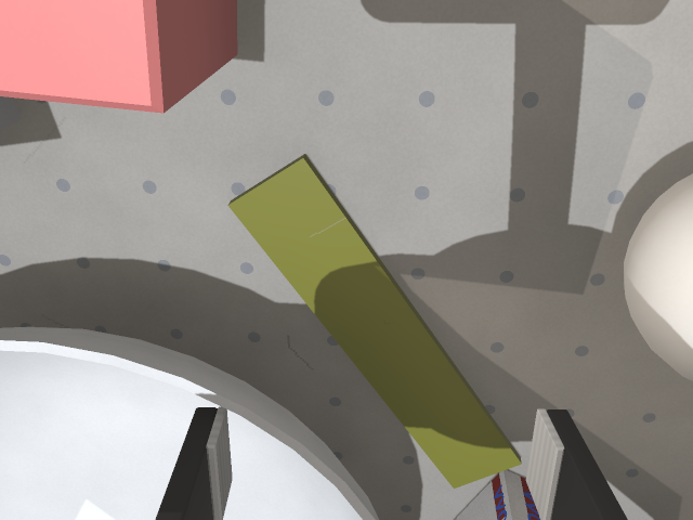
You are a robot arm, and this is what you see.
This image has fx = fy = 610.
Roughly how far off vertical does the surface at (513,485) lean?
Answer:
0 deg
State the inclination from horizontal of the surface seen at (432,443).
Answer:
0 deg
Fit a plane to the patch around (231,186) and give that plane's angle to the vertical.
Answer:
90 deg
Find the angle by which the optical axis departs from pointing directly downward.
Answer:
30 deg
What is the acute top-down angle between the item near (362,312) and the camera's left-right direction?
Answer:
56 deg
